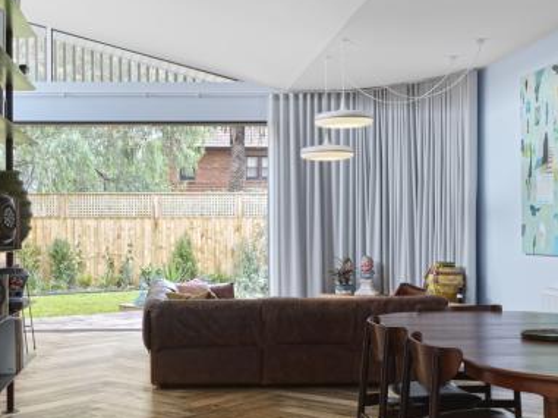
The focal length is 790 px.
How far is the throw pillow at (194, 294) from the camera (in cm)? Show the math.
Endpoints: (166, 296), (213, 294)
Real size ~ 35.3 cm
Size in pixels = sqrt((213 - 166)**2 + (296 - 294)**2) = 47 px
Depth = focal length * real size / size in pixels = 790 * 35.3 / 47 = 593.3 cm
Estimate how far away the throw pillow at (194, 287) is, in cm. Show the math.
Endpoints: (177, 288), (208, 285)
Real size ~ 28.9 cm
Size in pixels = sqrt((208 - 177)**2 + (288 - 285)**2) = 31 px
Depth = focal length * real size / size in pixels = 790 * 28.9 / 31 = 736.5 cm
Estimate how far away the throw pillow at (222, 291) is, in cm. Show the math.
Endpoints: (210, 292), (234, 290)
Real size ~ 23.0 cm
Size in pixels = sqrt((234 - 210)**2 + (292 - 290)**2) = 24 px
Depth = focal length * real size / size in pixels = 790 * 23.0 / 24 = 757.1 cm
